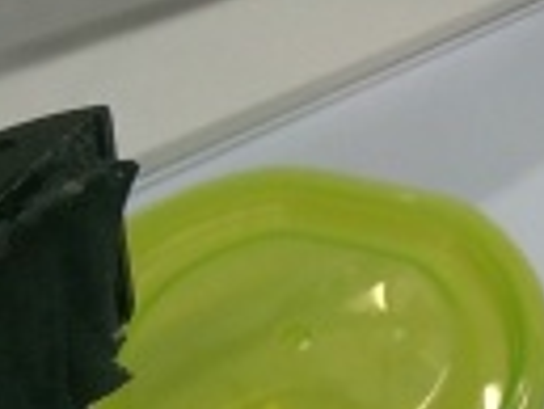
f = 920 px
The distance from the surface at (495, 322) to the surface at (2, 288) is 13.4 centimeters.
The distance from the surface at (259, 94) to the surface at (352, 242) is 15.0 centimeters.
The distance from the surface at (78, 381) to the surface at (432, 82) is 31.3 centimeters.
Between the surface at (259, 94) and the surface at (495, 322), the lens is nearest to the surface at (495, 322).
